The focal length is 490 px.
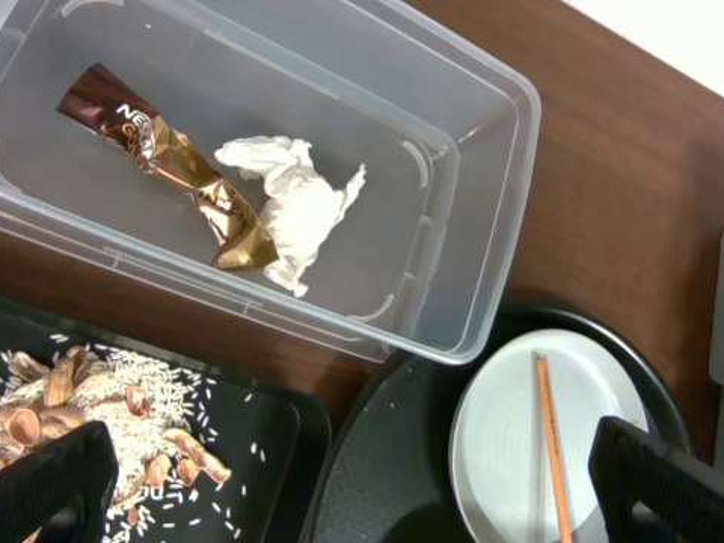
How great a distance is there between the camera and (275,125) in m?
0.352

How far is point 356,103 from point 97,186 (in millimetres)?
191

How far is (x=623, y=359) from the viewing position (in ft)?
1.377

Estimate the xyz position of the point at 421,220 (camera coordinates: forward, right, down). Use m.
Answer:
(0.382, 0.046, -0.039)

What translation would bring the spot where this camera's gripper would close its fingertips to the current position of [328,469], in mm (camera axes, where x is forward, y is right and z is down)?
(223, -20, 95)

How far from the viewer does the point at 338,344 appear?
347 millimetres

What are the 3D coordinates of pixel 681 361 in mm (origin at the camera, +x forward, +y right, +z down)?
(467, 304, 86)

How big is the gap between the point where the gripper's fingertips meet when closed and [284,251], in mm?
227

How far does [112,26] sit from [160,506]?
1.014ft

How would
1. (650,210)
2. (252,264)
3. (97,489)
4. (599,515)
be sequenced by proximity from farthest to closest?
(650,210)
(599,515)
(252,264)
(97,489)

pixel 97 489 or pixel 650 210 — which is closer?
pixel 97 489

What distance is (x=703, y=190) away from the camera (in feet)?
1.685

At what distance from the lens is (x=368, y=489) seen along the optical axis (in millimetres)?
340

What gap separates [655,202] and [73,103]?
1.644ft

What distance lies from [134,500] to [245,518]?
0.068 meters

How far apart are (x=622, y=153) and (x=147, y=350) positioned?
0.457 meters

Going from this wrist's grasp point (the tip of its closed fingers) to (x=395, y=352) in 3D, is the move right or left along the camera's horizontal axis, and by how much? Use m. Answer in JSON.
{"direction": "right", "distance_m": 0.026}

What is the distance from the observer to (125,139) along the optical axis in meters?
0.282

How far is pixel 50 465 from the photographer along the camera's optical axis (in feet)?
0.248

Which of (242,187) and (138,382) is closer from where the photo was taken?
(138,382)

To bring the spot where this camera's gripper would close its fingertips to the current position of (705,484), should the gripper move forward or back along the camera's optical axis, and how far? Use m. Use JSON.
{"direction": "back", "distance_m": 0.028}

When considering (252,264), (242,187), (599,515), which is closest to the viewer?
(252,264)

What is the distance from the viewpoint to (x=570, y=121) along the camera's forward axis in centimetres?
46.0

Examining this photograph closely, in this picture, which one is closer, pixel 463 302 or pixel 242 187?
pixel 463 302

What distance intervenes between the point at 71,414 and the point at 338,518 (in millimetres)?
181

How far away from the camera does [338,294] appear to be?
35.1 cm

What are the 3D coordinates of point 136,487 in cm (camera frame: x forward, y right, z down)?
(28.5, -13.3, 12.8)
